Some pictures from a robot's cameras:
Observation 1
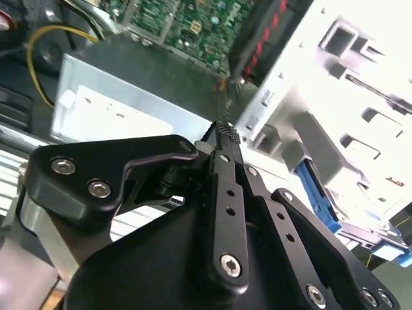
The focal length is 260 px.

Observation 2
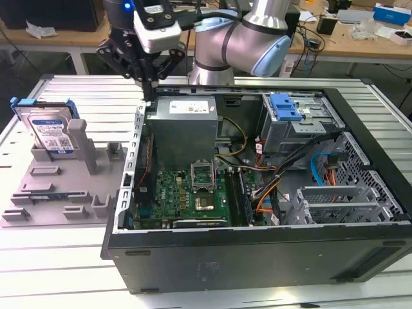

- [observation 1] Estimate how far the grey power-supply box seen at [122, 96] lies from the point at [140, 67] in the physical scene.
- About 4.6 centimeters apart.
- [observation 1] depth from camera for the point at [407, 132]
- The point at [407, 132] sits about 36.7 centimeters away.
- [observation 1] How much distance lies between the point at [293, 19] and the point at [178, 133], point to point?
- The distance is about 12.0 centimeters.
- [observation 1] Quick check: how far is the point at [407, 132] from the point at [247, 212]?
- It's about 38.6 centimeters.
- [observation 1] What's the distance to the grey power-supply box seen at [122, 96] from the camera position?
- Somewhere near 20.4 centimeters.
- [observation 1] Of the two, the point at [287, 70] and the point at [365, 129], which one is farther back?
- That's the point at [365, 129].
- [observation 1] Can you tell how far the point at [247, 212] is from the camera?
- Roughly 10.5 centimeters from the viewpoint.
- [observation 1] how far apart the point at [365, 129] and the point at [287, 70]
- Around 27.0 centimeters.
